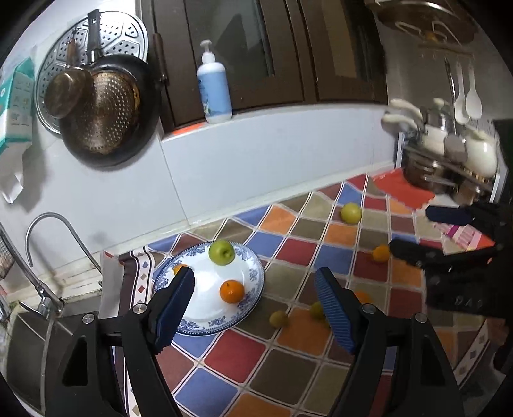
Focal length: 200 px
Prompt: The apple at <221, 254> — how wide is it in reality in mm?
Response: Something like 48 mm.

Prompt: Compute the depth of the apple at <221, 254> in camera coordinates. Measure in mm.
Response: Somewhere near 359 mm.

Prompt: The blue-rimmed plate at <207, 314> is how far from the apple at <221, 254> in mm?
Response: approx 116 mm

